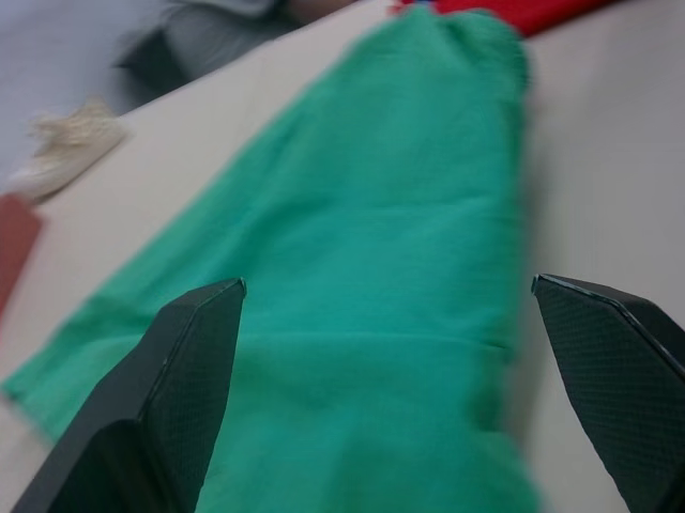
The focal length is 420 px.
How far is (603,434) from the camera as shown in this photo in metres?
0.08

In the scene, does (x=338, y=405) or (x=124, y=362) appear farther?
(x=338, y=405)

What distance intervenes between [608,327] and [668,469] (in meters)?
0.02

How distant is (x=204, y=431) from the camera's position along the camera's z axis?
74mm

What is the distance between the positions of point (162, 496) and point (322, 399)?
88mm

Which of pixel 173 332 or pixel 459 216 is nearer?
pixel 173 332

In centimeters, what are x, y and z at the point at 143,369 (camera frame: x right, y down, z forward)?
(-2.9, 1.7, 6.3)

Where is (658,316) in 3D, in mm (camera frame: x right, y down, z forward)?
(53, 10, 69)

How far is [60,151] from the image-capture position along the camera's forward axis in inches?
27.79

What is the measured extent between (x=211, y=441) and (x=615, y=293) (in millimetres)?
80

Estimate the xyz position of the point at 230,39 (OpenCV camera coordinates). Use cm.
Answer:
(-23.4, -46.1, 89.3)

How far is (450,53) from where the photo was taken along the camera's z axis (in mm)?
241

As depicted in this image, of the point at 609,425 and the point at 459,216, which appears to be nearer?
the point at 609,425

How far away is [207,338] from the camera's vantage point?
77mm

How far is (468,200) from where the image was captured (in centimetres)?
18.2

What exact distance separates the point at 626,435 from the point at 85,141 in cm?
83.8

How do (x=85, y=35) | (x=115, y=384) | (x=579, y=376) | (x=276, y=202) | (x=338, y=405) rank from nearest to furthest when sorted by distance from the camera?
(x=115, y=384), (x=579, y=376), (x=338, y=405), (x=276, y=202), (x=85, y=35)

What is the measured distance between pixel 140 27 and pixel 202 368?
1031 mm

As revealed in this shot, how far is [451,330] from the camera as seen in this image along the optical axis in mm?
140

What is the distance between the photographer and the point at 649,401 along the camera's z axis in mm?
65

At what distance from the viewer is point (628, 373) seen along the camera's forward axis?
0.228 ft

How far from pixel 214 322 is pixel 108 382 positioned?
22mm

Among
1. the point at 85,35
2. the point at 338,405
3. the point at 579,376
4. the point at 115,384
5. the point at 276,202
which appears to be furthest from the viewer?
the point at 85,35
